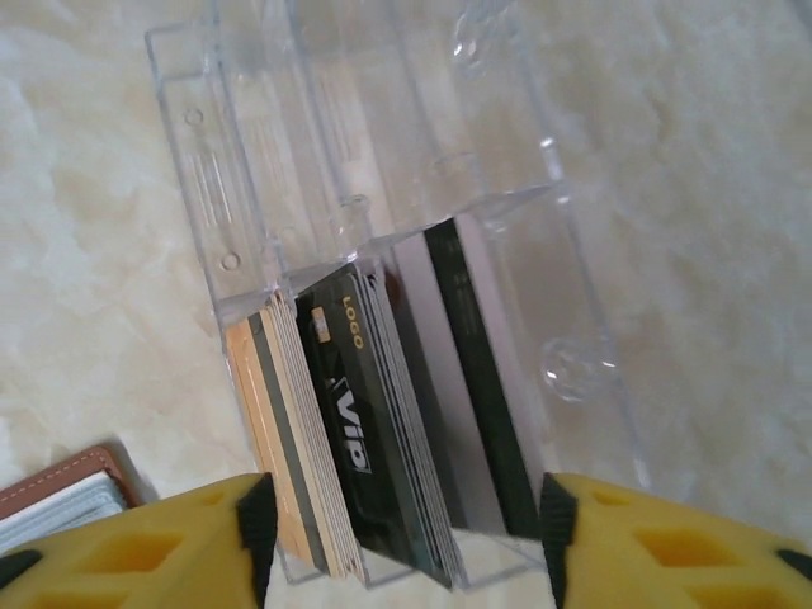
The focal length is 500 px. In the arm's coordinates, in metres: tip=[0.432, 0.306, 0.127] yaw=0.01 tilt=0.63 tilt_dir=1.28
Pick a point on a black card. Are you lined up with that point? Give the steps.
Black card: at (349, 406)
Spot straight below the gripper: (369, 457)
Gap right in the picture ~ -0.006 m
Gap up in the picture ~ 0.014 m
Picture right, in the arm's axes = (cos(yaw), sin(yaw)) = (cos(0.01), sin(0.01)) = (1.000, 0.010)
Picture up, in the arm's axes = (-sin(yaw), cos(yaw)) = (-0.010, 1.000)
Move = gap right * picture right + gap up * picture up = -0.006 * (1.000, 0.010) + 0.014 * (-0.010, 1.000) = (-0.006, 0.014) m
Goal = tip + move = (0.432, 0.306) + (-0.006, 0.014) = (0.426, 0.320) m
Length of the move = sqrt((-0.006)**2 + 0.014**2) = 0.015 m
Lined up (within 0.02 m)? 0.015 < 0.02, so yes
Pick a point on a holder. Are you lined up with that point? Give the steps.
Holder: at (57, 489)
Spot straight below the gripper: (369, 457)
Gap right in the picture ~ -0.103 m
Gap up in the picture ~ -0.016 m
Picture right, in the arm's axes = (cos(yaw), sin(yaw)) = (cos(0.01), sin(0.01)) = (1.000, 0.010)
Picture up, in the arm's axes = (-sin(yaw), cos(yaw)) = (-0.010, 1.000)
Move = gap right * picture right + gap up * picture up = -0.103 * (1.000, 0.010) + (-0.016) * (-0.010, 1.000) = (-0.103, -0.017) m
Goal = tip + move = (0.432, 0.306) + (-0.103, -0.017) = (0.329, 0.289) m
Length of the move = sqrt((-0.103)**2 + (-0.017)**2) = 0.104 m
Lined up (within 0.02 m)? 0.104 >= 0.02, so no
